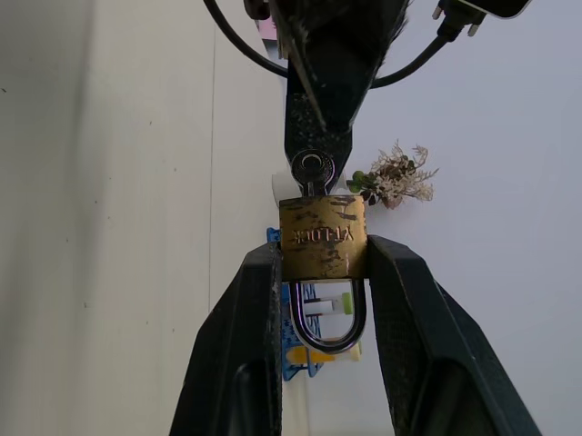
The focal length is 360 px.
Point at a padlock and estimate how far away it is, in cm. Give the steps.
Location: (322, 238)
Endpoints: (281, 239), (366, 236)
Size in pixels = sqrt((366 - 281)**2 + (239 - 236)**2) = 85 px
Real size ~ 2.4 cm
Depth = focal length * real size / size in pixels = 360 * 2.4 / 85 = 10.2 cm
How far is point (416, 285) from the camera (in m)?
0.071
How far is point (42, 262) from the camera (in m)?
0.174
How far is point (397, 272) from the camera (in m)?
0.075
